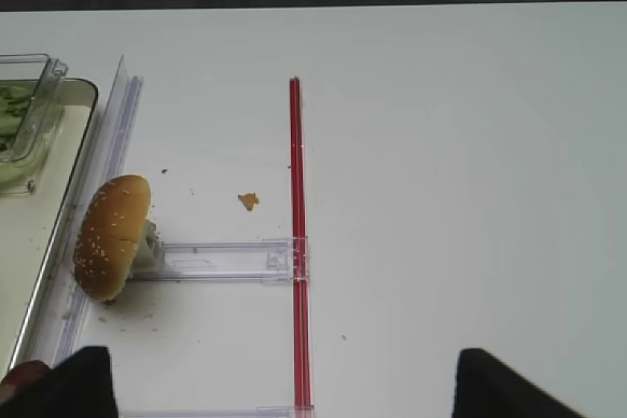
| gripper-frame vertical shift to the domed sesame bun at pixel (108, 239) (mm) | 44 down |
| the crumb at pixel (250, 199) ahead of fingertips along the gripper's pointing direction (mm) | 329 |
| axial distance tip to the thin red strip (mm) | 201 |
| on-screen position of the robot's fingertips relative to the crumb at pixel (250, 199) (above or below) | below |
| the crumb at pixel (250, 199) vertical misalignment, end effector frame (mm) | 56 down |
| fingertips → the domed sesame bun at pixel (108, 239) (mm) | 235 |
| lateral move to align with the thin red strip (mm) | 13 right |
